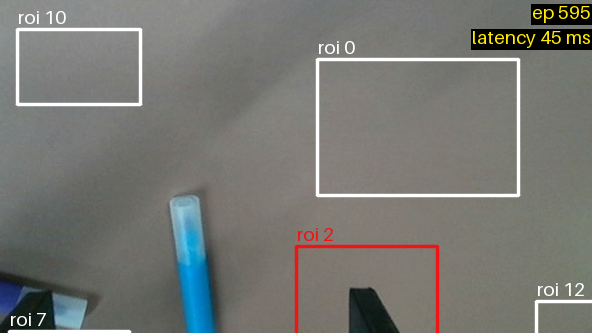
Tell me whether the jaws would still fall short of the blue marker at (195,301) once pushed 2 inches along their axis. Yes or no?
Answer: Yes
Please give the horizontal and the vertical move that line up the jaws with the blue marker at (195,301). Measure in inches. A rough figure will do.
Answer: Left 0 inches and down 2 inches
